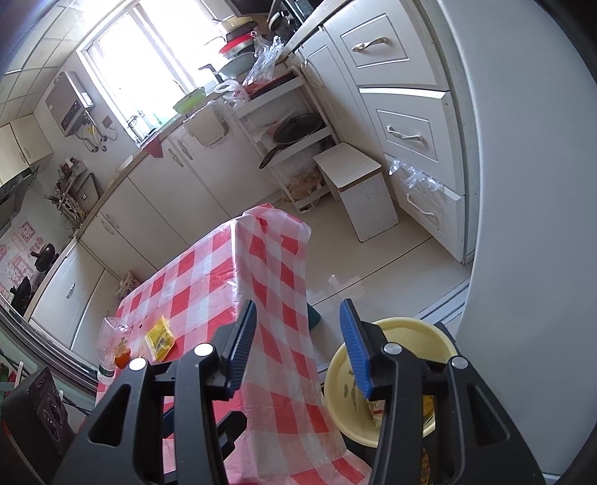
depth at the surface at <358, 334> - 8.8 centimetres
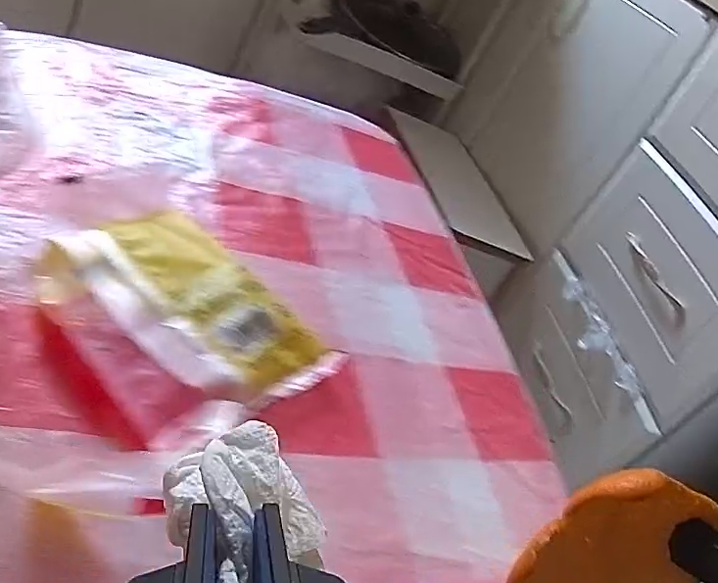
depth at the surface at <67, 54> - 35.6 centimetres
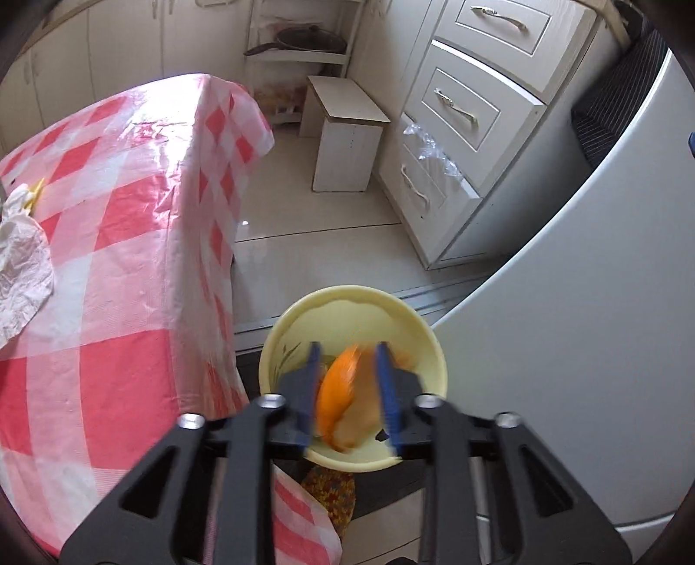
depth at the surface at <425, 228> - 60.9 centimetres
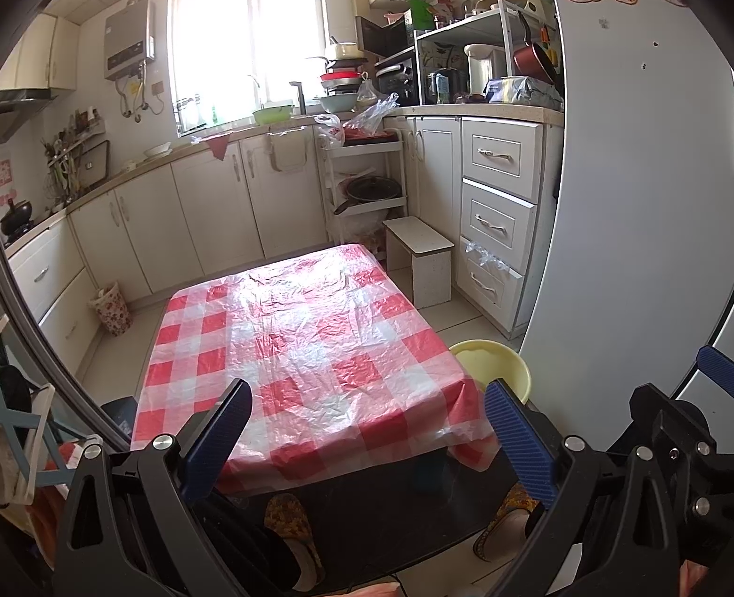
depth at the surface at <451, 300> - 120.9 centimetres
